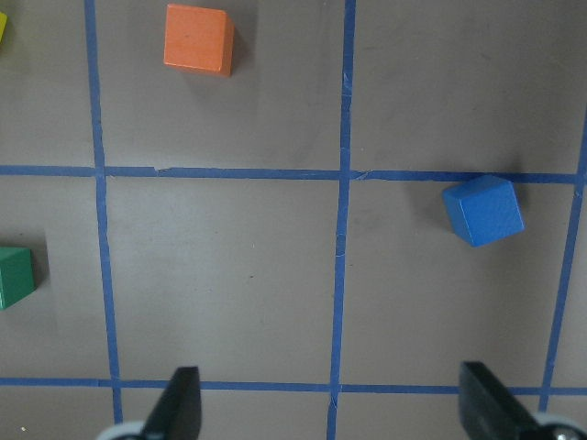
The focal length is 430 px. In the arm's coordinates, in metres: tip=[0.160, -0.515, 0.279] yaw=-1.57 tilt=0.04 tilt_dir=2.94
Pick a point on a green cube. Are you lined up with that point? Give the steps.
Green cube: pixel (16, 283)
Spot straight below the gripper: (309, 235)
Gap right in the image ≈ -0.293 m
Gap up in the image ≈ -0.039 m
Image right, in the arm's axes = (cos(yaw), sin(yaw)) = (cos(-1.57), sin(-1.57)) = (0.001, -1.000)
Image up, in the arm's axes = (-sin(yaw), cos(yaw)) = (1.000, 0.001)
Move = gap right × image right + gap up × image up = -0.293 × (0.001, -1.000) + (-0.039) × (1.000, 0.001) = (-0.039, 0.293) m
Target = tip + move = (0.160, -0.515) + (-0.039, 0.293) = (0.121, -0.222) m
Distance to move = √((-0.039)² + 0.293²) = 0.296 m
Lined up (within 0.02 m)? 0.296 ≥ 0.02, so no
